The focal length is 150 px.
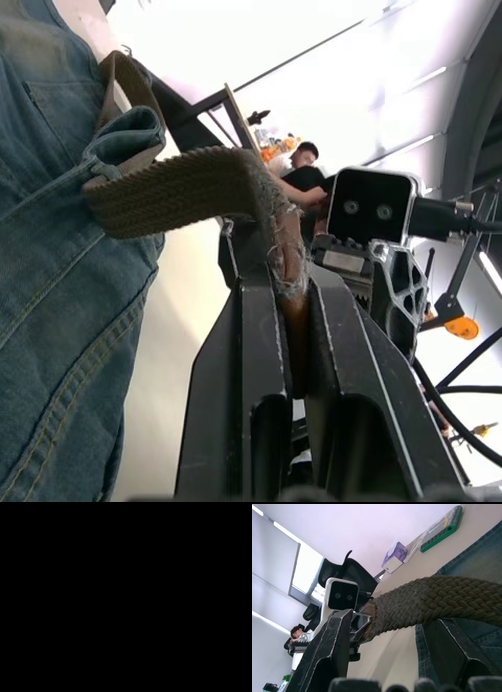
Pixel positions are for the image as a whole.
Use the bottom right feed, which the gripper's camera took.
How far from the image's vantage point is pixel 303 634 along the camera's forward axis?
26.3cm

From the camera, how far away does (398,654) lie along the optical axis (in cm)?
31.6

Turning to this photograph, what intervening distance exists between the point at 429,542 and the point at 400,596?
0.496m

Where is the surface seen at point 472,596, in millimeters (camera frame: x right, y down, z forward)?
(46, 0, 74)

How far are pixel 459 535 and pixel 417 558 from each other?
18.0 centimetres

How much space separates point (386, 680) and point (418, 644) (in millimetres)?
100

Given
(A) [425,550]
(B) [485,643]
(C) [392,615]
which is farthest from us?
(A) [425,550]

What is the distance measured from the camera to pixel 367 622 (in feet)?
0.326

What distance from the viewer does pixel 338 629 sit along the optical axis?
0.235 feet

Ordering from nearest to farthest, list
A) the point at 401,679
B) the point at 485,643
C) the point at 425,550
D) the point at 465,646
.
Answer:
the point at 465,646 → the point at 485,643 → the point at 401,679 → the point at 425,550

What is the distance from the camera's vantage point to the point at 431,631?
0.087 metres

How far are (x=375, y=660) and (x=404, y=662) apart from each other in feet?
0.361

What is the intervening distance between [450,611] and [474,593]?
0.051 feet

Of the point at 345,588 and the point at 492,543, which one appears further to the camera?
the point at 492,543

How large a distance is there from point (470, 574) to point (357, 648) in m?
0.236

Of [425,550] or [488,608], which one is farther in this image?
[425,550]

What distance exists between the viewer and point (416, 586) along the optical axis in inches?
3.33

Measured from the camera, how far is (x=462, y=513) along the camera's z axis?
477 mm

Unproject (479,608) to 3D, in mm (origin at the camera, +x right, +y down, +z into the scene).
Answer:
(48, 5, 71)

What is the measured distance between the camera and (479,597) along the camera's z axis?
7.4cm

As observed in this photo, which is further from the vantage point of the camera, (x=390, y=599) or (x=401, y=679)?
(x=401, y=679)

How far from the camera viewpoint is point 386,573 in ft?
2.590

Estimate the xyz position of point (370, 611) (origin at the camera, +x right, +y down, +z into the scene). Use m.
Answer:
(-0.004, 0.009, 0.101)
